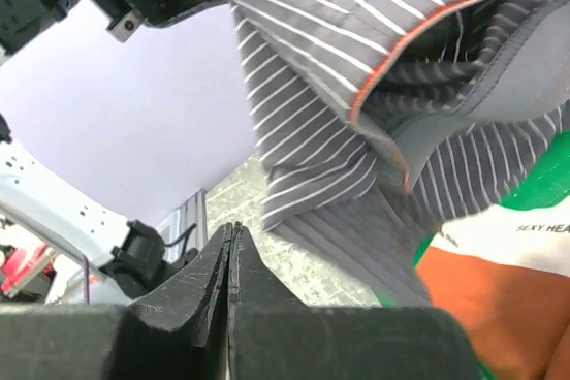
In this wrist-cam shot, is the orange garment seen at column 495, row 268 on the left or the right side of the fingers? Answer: For the orange garment seen at column 495, row 268, it's right.
